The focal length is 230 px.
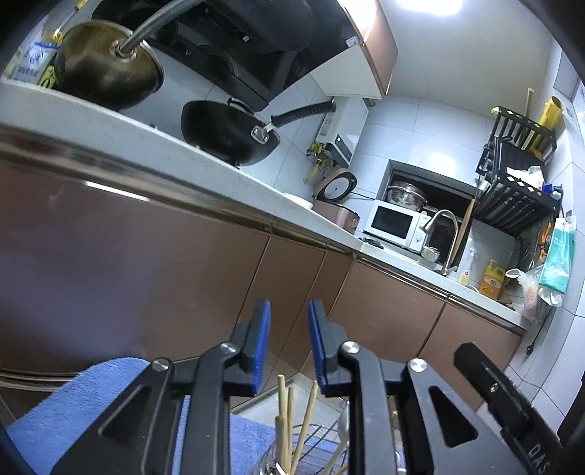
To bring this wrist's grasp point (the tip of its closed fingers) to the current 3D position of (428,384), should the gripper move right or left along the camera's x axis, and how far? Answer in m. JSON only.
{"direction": "right", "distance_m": 0.050}

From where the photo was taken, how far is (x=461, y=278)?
1045 millimetres

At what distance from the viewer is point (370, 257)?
3.018ft

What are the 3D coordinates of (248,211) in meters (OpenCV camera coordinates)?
(-0.069, -0.060, 0.377)

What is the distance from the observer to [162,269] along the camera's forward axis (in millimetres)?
286

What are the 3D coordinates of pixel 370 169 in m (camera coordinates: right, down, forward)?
(0.597, -0.567, 1.510)

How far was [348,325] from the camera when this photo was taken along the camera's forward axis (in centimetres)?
92.8

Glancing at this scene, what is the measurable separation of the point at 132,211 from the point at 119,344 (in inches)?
8.37

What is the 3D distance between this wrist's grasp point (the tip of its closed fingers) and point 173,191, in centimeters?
22.3

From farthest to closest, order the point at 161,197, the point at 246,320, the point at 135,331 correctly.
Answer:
the point at 246,320 > the point at 135,331 > the point at 161,197

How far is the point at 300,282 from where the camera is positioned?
63.5 cm

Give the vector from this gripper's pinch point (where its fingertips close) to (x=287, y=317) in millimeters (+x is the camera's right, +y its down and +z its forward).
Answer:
(-3, 179, 528)

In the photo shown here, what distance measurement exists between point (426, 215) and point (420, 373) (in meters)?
1.444

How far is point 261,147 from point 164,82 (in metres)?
0.498

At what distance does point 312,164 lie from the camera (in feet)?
4.620

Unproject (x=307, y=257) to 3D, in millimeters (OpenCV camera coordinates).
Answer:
(50, 30, 607)

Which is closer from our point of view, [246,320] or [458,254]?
[246,320]

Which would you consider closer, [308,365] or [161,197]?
[161,197]

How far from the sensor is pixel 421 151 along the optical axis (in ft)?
4.361

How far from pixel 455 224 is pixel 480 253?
308 millimetres

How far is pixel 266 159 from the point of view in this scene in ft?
3.676

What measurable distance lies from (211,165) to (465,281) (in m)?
1.417

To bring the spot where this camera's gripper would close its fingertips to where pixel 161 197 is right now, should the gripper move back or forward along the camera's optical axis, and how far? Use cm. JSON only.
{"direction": "forward", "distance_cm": 11.7}

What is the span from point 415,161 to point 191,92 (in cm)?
145.8

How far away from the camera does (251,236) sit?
0.408m

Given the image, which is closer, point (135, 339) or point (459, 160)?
point (135, 339)

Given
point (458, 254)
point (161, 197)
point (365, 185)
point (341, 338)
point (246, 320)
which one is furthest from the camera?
point (365, 185)
